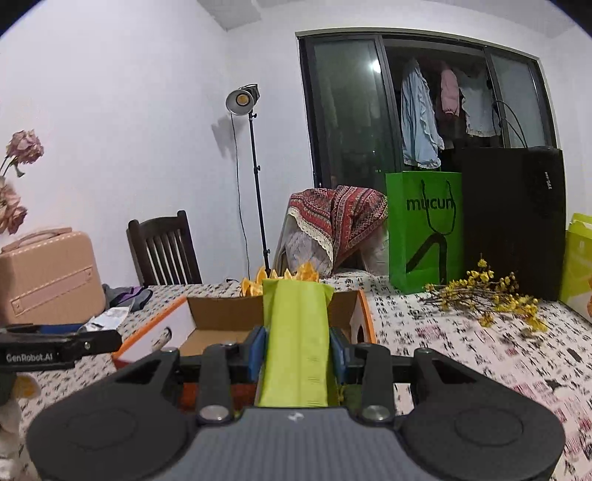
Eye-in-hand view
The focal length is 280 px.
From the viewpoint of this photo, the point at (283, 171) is 6.1ft away.
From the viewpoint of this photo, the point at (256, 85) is 5.3ft away.
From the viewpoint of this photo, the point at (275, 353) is 0.4ft away.
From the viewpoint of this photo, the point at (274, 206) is 6.2ft away.
